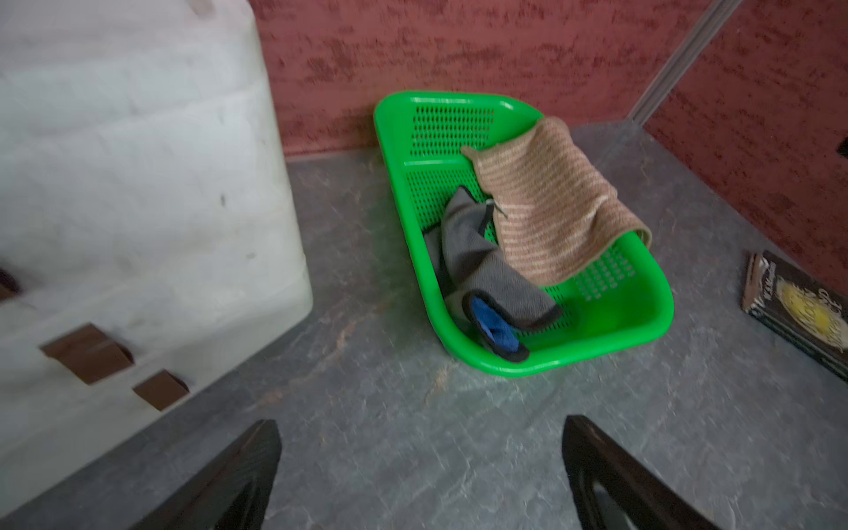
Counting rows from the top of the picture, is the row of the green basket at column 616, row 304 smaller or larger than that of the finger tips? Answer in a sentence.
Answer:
The row number is smaller for the green basket at column 616, row 304.
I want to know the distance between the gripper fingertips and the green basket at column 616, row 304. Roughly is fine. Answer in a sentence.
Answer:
From the end effector fingertips to the green basket it is 332 mm.
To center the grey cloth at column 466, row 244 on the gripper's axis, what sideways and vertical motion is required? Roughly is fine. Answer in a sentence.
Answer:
The alignment correction needed for the grey cloth at column 466, row 244 in the gripper frame is 55 mm right and 58 mm down.
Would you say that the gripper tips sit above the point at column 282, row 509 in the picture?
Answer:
Yes.
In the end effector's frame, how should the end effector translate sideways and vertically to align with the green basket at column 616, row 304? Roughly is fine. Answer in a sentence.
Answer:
The in-plane displacement from the gripper axis to the green basket at column 616, row 304 amounts to 224 mm right and 106 mm down.
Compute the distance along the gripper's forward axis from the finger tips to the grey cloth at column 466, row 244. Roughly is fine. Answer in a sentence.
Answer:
The forward offset of the grey cloth at column 466, row 244 from the gripper's fingertips along the gripper's pointing direction is 273 mm.
